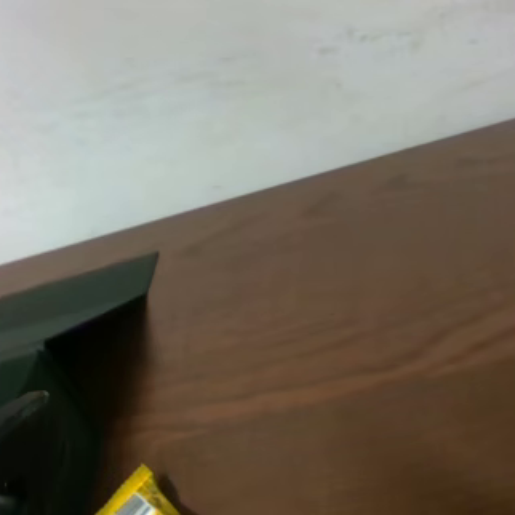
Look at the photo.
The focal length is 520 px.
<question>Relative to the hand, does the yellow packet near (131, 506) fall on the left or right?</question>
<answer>left</answer>
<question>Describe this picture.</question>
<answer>A tilted view shows a brown wood-grain surface against a pale wall, with a dark angular object at the left and part of something yellow at the bottom edge.</answer>
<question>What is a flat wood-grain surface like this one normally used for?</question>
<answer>Putting things on</answer>
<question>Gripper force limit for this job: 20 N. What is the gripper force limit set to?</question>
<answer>The gripper force limit is 20 N.</answer>
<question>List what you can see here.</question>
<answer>wood-grain surface, pale wall, dark angular object, yellow packet</answer>
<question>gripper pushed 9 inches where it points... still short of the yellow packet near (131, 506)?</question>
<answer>no</answer>
